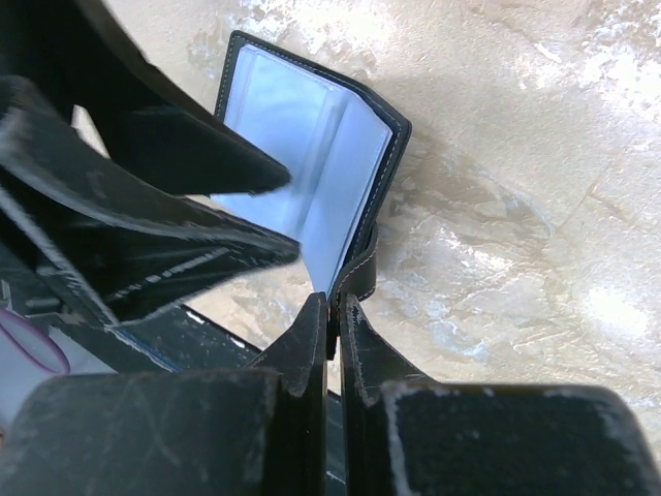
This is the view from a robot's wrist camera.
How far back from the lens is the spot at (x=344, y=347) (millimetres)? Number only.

93

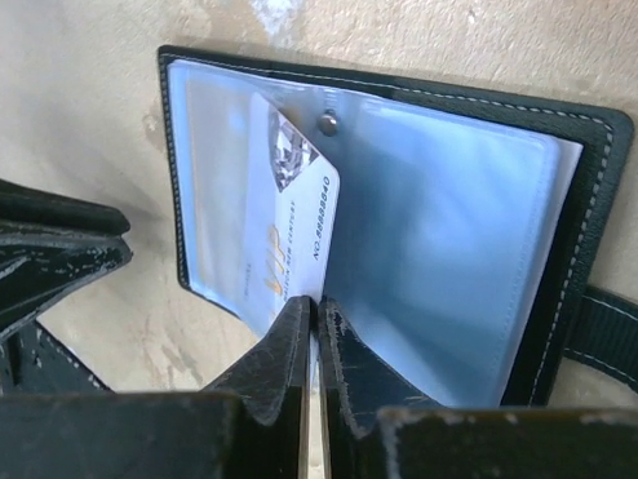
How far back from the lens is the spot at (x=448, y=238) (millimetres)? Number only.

136

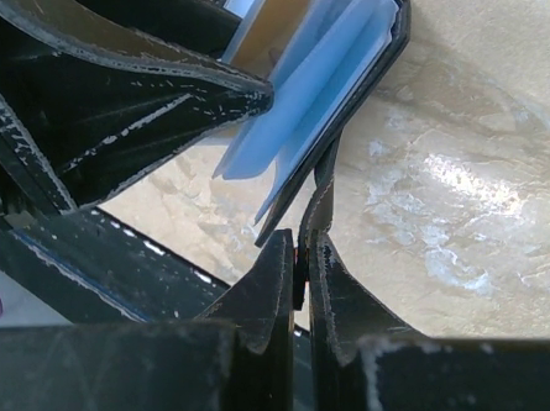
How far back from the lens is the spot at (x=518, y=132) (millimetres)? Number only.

201

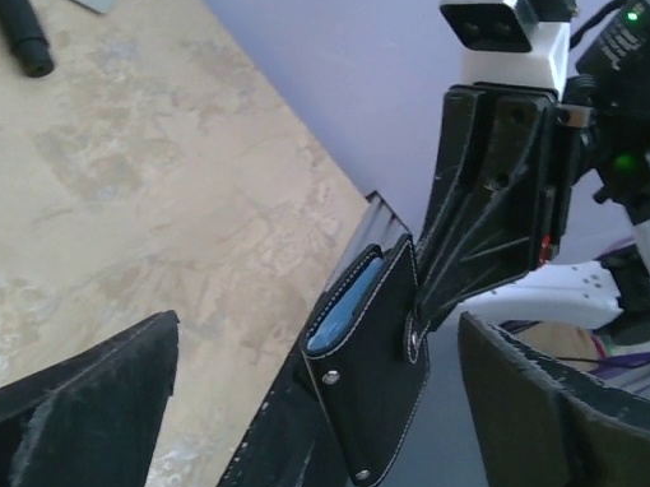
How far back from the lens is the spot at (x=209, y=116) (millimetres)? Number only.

590

